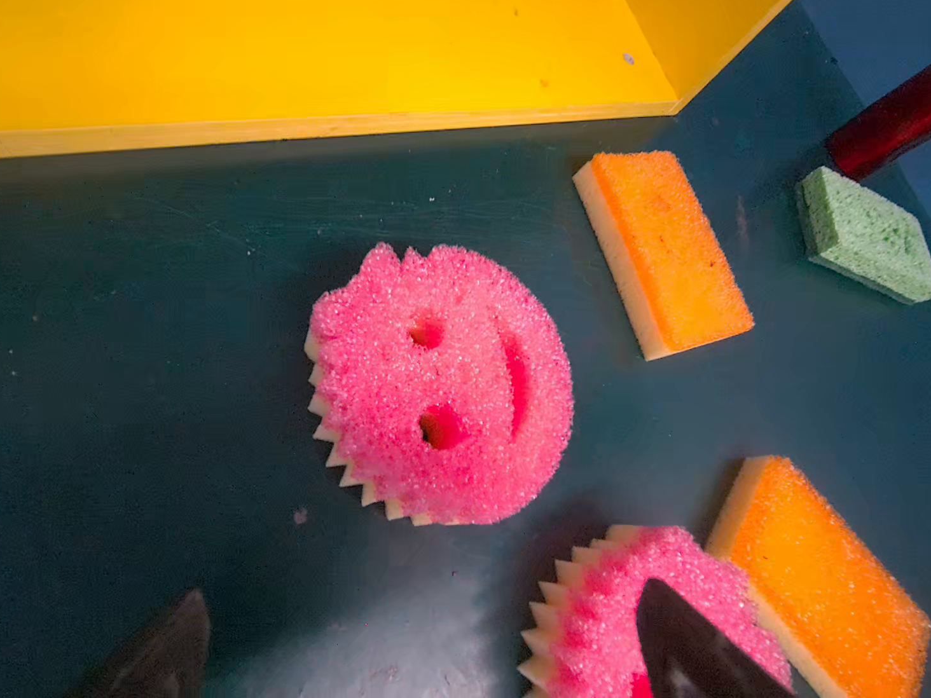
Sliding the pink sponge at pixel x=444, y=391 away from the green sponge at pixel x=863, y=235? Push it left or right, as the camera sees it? left
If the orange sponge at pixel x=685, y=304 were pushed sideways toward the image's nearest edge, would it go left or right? right
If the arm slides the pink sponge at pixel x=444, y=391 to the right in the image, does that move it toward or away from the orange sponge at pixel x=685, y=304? toward
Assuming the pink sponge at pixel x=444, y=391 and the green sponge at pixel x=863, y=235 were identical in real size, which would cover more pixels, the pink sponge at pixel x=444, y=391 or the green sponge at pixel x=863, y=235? the pink sponge
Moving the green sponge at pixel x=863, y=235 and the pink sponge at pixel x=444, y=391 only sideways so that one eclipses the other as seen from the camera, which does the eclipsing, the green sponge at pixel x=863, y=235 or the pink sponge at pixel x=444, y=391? the pink sponge
